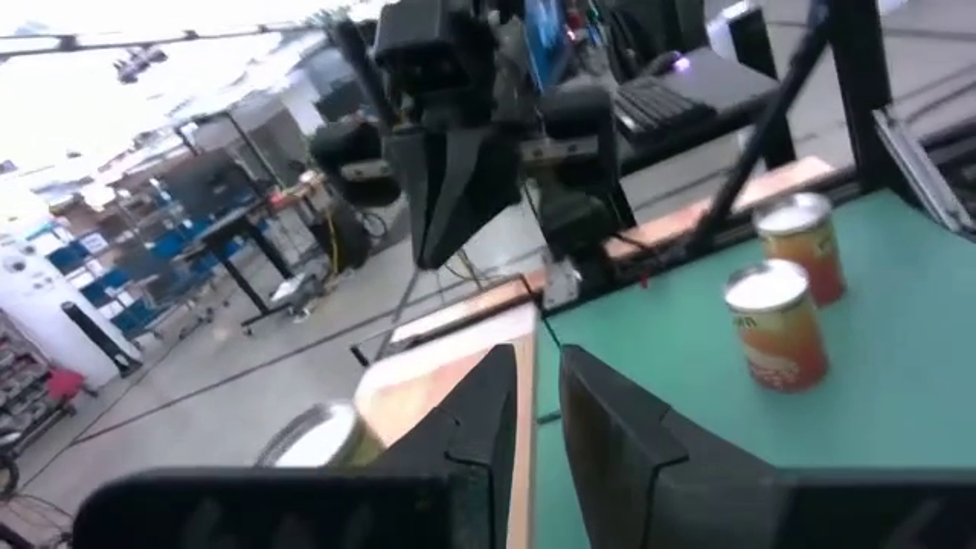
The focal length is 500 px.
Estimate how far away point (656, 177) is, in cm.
313.5
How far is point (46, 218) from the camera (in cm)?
470.5
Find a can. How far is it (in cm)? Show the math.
Position in the image: (767, 288)
Opposite edges: (758, 264), (801, 390)
Span in the image = √((801 - 758)² + (390 - 264)²) = 133 px
Real span ≈ 11.6 cm
Distance = focal length · real span / span in the image = 500 · 11.6 / 133 = 43.6 cm
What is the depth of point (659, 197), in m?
2.894
